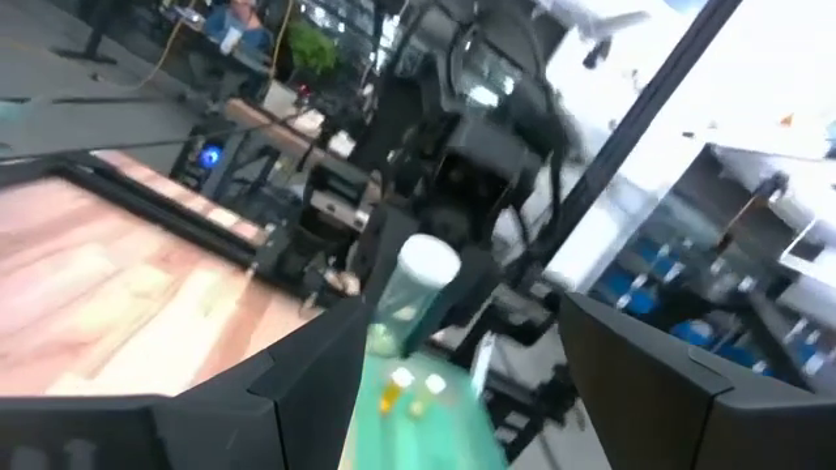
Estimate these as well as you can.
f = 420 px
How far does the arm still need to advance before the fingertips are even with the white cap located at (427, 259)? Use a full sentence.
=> The fingertips would draw even with the white cap located at (427, 259) after a forward move of 8.6 cm.
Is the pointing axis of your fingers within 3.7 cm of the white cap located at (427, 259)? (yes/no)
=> Yes.
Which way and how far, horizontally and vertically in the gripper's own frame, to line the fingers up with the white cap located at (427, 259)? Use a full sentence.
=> It's 0.8 cm to the left and 2.1 cm down in the gripper's frame.
